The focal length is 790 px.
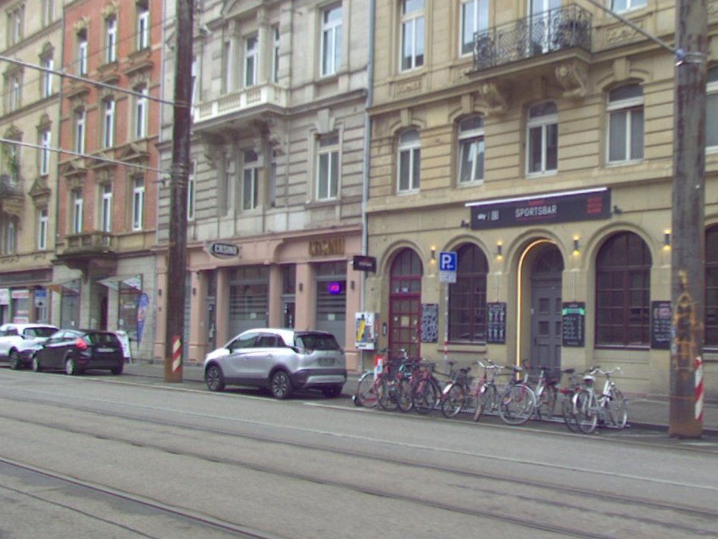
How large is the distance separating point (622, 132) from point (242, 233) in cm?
1389

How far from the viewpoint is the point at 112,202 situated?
3401cm

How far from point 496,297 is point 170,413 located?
8.91 metres

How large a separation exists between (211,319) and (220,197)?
4306 mm

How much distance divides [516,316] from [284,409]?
21.8 feet

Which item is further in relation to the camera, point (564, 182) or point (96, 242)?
point (96, 242)

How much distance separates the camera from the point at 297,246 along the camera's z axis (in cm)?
2506

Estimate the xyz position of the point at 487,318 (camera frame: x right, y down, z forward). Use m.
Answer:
(3.25, 1.21, 19.45)

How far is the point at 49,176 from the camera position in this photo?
3862cm

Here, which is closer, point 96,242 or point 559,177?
point 559,177

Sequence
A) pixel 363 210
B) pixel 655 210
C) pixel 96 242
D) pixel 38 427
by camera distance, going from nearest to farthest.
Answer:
pixel 38 427 → pixel 655 210 → pixel 363 210 → pixel 96 242

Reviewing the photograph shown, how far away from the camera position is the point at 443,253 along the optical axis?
20.7 metres

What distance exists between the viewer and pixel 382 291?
22.3 meters

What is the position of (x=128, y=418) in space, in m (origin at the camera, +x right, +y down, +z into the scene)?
(-3.65, 2.31, 12.82)

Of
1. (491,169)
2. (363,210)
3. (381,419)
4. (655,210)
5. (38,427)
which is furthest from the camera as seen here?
(363,210)

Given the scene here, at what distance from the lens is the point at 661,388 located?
52.5ft

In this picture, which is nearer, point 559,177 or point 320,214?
point 559,177

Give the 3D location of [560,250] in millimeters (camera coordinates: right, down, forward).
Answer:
(4722, -432, 18060)

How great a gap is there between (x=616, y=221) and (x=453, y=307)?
5.38 m

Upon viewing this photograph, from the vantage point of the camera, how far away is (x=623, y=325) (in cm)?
1708

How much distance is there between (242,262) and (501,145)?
10624 mm

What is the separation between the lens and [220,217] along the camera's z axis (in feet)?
92.9

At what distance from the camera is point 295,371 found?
691 inches
